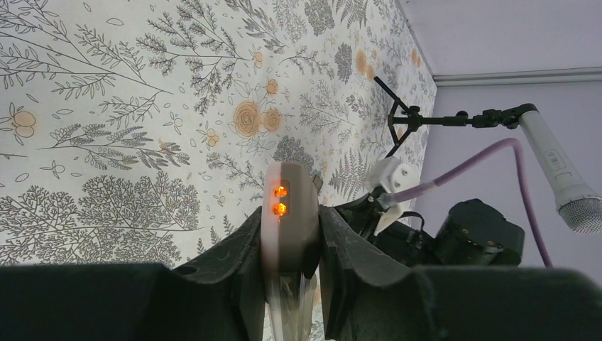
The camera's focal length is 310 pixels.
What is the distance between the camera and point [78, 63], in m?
0.21 m.
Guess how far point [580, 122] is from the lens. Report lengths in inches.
Roughly 30 in.
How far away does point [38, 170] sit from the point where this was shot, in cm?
The camera is 20 cm from point [38, 170].
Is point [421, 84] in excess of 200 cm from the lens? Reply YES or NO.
NO
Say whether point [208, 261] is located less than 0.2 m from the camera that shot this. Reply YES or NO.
YES
